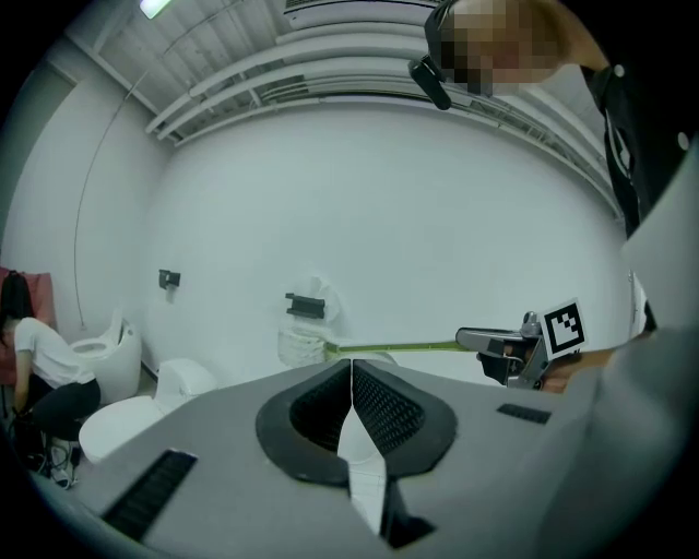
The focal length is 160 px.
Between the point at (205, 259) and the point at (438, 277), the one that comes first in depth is the point at (438, 277).
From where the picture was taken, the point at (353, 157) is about 81.8 cm away.
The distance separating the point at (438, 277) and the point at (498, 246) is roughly 41.6 cm.
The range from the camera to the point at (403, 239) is 75.1 cm.
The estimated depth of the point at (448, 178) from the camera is 74.9 cm.
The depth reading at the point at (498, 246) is 69.7 cm.
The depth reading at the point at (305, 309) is 72.3 cm.
